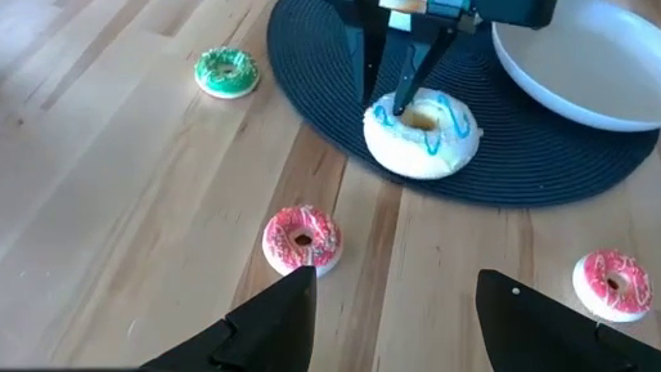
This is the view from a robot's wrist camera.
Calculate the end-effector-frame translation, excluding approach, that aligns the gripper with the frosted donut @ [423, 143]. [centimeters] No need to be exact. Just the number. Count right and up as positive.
[3, 0]
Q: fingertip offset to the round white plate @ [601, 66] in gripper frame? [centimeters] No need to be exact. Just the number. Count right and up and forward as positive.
[23, 6, 36]
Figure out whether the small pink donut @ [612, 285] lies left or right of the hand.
right
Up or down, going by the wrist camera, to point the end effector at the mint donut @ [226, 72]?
up
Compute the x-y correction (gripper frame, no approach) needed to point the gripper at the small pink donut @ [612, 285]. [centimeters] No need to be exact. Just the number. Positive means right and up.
[15, -8]
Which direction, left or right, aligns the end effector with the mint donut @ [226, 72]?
left
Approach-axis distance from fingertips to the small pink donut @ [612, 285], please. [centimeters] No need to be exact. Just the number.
15
